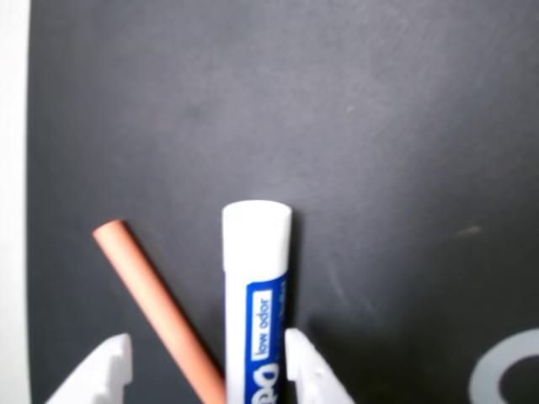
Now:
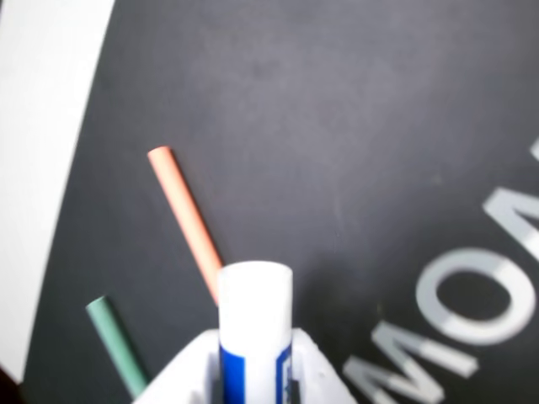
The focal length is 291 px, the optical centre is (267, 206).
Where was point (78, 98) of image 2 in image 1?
[11, 179]
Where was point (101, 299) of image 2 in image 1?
hidden
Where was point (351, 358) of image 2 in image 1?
out of view
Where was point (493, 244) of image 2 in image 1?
out of view
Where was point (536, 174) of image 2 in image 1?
out of view
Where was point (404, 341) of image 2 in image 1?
out of view
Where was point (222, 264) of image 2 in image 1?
[205, 359]
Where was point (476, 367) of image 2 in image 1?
out of view
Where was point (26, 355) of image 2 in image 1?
out of view
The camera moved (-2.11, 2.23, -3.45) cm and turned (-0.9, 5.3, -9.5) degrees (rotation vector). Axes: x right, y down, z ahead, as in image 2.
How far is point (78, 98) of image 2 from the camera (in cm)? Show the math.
Match in image 1: (11, 179)
Lens distortion: small
Without the rotation = (11, 179) rotated by (0.9, -5.3, 9.5) degrees = (-32, 123)
Shift in x = -32 - 78 = -110 px
Pixels from centre = -32 - 267 = -299 px
Depth = (focal length * move right - pixels from centre * move ahead) / shift = (291 * (-2.11) - (-299) * (-3.45)) / (-110) = (-614.01 - 1031.55) / (-110) = -1645.56 / (-110) = 15.0 cm
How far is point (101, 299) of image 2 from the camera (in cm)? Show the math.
Match in image 1: hidden, so can't triangulate
Depth ≈ 17.3 cm
